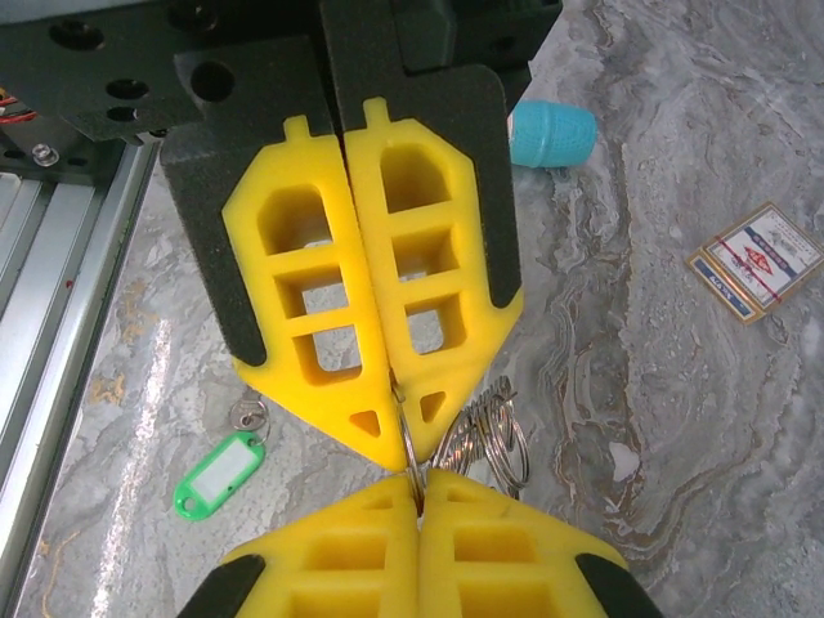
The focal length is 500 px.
1. Pulling a string tight with the small red-and-white card seen at x=756, y=262 as the anchor and the green tag seen at x=219, y=474 as the far end, which way does it stretch in the image, right or left?
1. right
2. left
2
2. Counting the small red-and-white card seen at x=756, y=262 and the green tag seen at x=219, y=474, how many lie further right in the image than the green tag seen at x=219, y=474: none or one?
1. one
2. none
1
3. Sweeping a ruler's edge bottom-to-top across the picture, which object does it meet first, the small red-and-white card seen at x=756, y=262 or the green tag seen at x=219, y=474?
1. the small red-and-white card
2. the green tag
2
